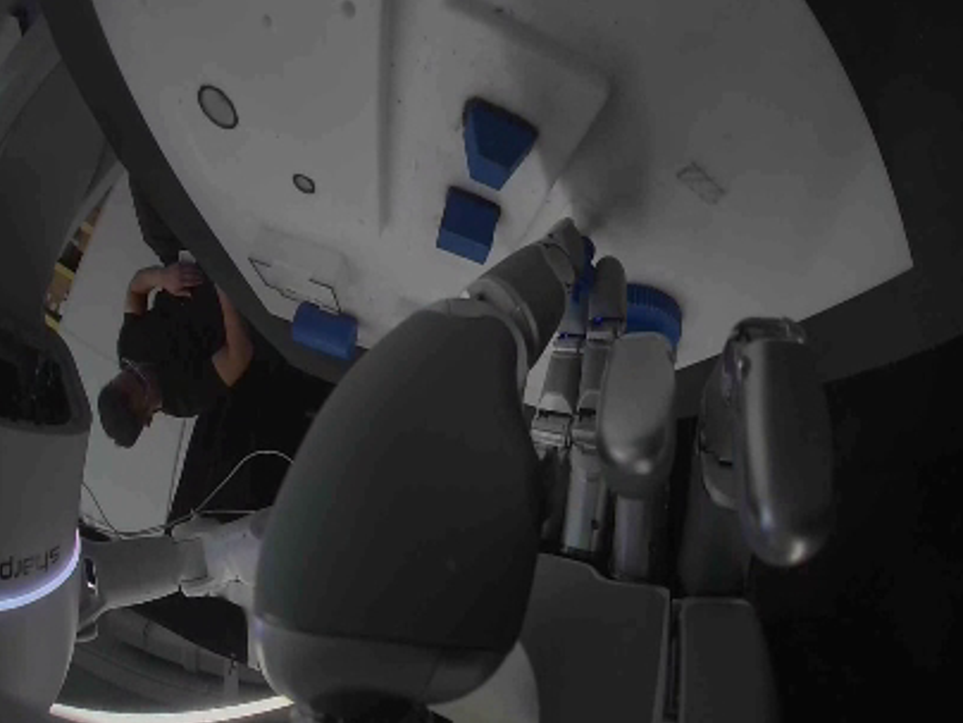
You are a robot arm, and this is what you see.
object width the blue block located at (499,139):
0.02 meters
